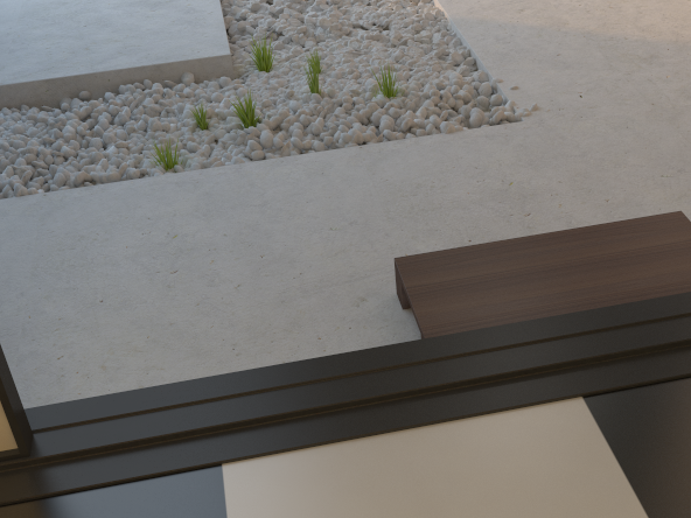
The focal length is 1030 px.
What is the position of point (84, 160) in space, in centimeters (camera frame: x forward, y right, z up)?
(318, -79, 30)

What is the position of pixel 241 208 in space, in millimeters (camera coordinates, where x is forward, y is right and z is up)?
(2829, -282, 137)

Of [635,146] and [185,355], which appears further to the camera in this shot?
[635,146]

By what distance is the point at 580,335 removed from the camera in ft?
6.53

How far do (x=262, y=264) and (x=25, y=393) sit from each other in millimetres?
653

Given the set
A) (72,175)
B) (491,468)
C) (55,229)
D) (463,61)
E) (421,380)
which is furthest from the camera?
(463,61)

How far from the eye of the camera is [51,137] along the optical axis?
3.32 meters

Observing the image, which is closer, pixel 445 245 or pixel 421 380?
pixel 421 380

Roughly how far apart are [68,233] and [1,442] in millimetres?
1040

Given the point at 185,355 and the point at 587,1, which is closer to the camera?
the point at 185,355

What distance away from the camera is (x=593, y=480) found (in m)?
1.69

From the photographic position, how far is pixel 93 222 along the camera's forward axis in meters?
2.83

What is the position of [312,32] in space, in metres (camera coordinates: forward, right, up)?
(3.88, -0.12, 0.84)

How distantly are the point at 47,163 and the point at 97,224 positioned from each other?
0.48 m

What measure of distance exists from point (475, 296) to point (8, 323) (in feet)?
3.62

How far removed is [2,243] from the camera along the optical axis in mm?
2780

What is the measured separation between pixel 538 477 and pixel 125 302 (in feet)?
3.90

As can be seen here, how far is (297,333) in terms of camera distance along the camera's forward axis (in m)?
2.33

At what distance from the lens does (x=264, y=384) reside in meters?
1.97

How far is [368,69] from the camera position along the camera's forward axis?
11.7 ft

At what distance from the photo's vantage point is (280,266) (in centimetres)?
257

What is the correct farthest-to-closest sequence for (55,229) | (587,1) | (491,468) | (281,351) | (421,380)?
(587,1), (55,229), (281,351), (421,380), (491,468)

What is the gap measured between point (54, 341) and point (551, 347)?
114 cm
